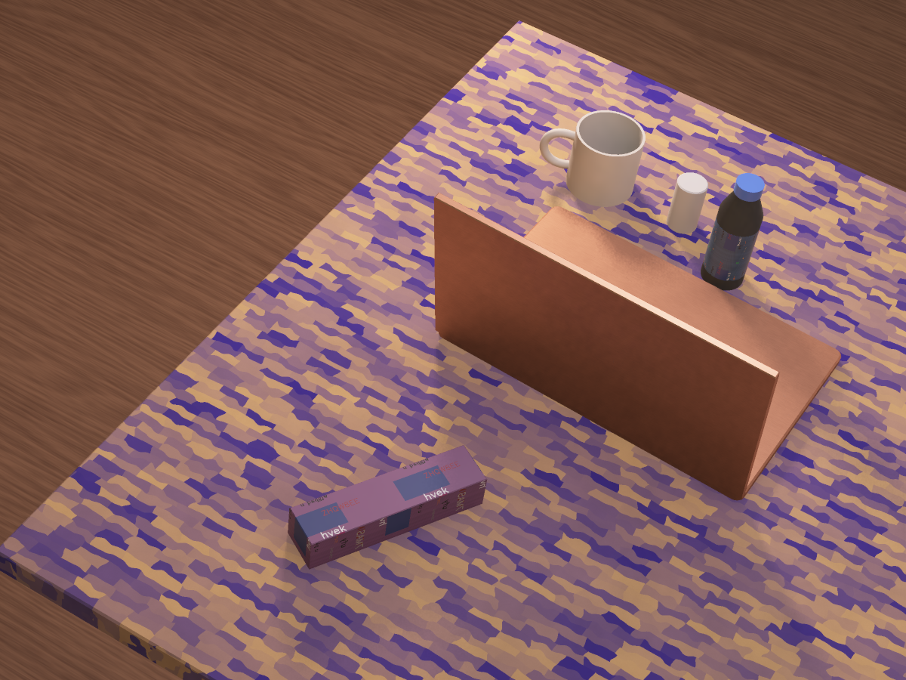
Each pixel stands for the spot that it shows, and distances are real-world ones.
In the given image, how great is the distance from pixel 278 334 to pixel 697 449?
44.4 cm

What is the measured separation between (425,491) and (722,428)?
0.929 ft

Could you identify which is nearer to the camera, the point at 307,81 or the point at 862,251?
the point at 862,251

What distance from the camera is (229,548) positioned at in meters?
1.648

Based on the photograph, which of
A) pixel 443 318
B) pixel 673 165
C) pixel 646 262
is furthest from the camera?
pixel 673 165

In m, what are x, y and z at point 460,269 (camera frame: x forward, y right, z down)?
(1.734, 0.007, -0.068)

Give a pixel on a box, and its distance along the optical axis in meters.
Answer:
[386, 506], 1.651 meters

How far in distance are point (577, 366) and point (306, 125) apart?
66.30 inches

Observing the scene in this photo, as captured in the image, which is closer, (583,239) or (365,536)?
(365,536)

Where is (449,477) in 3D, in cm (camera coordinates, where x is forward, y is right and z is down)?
(168.2, -0.3, 12.9)

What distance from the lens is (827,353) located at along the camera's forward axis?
6.184 ft

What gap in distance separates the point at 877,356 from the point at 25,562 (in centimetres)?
90.7

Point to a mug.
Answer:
(600,157)

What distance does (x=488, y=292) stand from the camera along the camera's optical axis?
173.4 cm

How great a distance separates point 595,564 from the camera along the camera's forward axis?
1681mm

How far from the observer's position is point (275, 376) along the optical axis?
1.795 meters

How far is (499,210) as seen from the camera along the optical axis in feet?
6.553

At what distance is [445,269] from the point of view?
5.740 ft

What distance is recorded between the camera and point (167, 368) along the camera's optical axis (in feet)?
9.461
